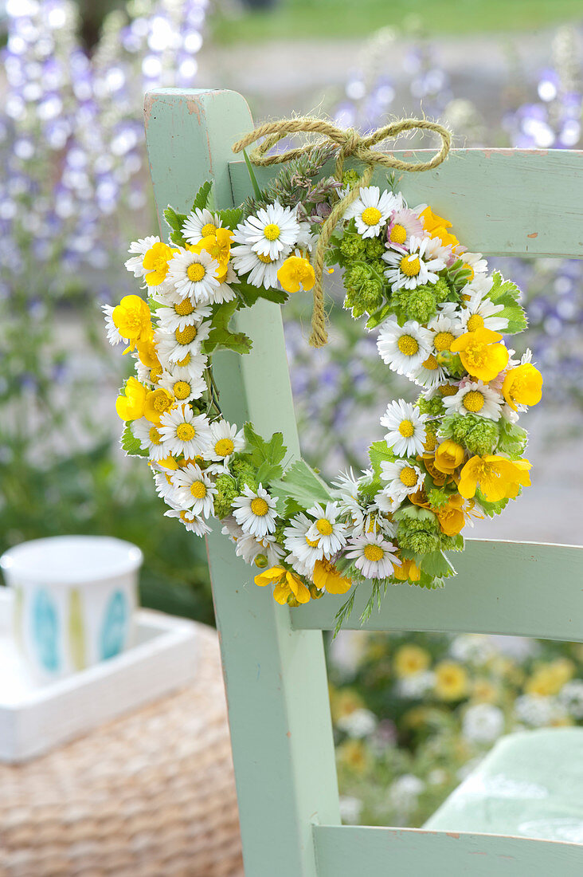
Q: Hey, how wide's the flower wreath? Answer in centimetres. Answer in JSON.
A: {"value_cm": 15.5}
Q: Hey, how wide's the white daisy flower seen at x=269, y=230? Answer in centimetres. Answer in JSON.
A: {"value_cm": 2.5}
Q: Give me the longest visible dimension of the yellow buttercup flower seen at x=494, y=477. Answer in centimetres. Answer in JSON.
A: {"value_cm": 2.5}
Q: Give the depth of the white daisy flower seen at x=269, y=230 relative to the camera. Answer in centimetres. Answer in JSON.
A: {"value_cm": 57.6}
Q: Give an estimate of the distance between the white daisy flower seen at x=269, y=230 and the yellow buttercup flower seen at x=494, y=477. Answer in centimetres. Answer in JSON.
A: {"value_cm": 12.1}
